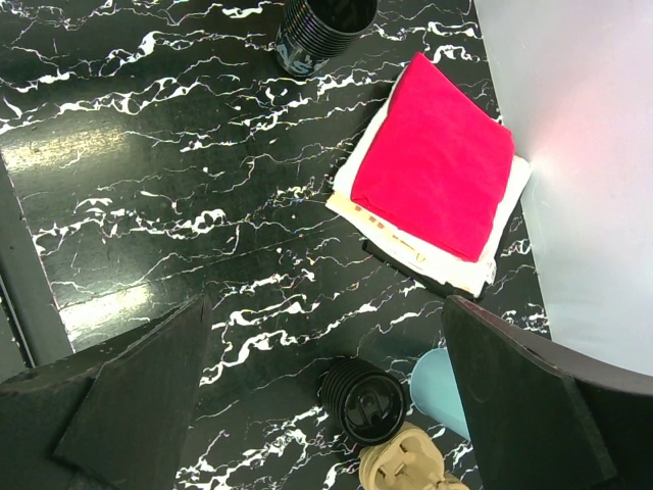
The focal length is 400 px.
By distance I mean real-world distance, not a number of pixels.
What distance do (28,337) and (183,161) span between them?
0.254 m

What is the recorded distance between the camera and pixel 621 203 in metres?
0.557

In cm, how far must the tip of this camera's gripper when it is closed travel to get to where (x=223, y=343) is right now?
38.8

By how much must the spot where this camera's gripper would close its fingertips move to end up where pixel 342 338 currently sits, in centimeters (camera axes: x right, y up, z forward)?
(1.8, -10.6, 41.5)

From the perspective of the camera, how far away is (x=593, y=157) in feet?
1.876

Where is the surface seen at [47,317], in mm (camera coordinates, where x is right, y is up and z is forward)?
(-307, -74, 429)

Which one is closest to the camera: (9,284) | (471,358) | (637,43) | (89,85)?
(471,358)

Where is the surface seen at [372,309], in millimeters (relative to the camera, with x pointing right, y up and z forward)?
(62, -88, 584)

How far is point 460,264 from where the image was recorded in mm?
590

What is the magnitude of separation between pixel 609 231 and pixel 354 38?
462mm

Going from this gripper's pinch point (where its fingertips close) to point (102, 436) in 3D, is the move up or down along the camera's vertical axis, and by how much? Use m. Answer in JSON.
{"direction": "down", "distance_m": 0.017}

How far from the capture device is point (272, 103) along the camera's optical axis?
20.76 inches

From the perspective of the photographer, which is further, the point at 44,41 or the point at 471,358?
the point at 44,41

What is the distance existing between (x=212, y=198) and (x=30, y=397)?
1.500 ft

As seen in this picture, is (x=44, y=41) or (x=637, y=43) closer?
(x=44, y=41)

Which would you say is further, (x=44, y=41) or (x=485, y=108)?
(x=485, y=108)

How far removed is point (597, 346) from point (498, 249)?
0.741 feet

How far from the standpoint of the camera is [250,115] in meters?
0.515

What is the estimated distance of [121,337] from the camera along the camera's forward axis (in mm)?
101

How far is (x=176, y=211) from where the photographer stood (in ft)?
1.573

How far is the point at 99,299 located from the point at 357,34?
40.3 centimetres

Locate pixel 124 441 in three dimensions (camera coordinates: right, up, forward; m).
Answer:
(-0.044, -0.041, 0.085)

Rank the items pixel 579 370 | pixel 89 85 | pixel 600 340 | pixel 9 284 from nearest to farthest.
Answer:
pixel 579 370
pixel 9 284
pixel 89 85
pixel 600 340

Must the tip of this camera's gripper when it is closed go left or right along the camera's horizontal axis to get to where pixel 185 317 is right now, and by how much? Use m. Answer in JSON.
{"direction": "left", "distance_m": 0.042}

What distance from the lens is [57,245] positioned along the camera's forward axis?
43.1 cm

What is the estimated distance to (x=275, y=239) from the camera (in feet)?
1.732

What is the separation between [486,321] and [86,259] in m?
0.458
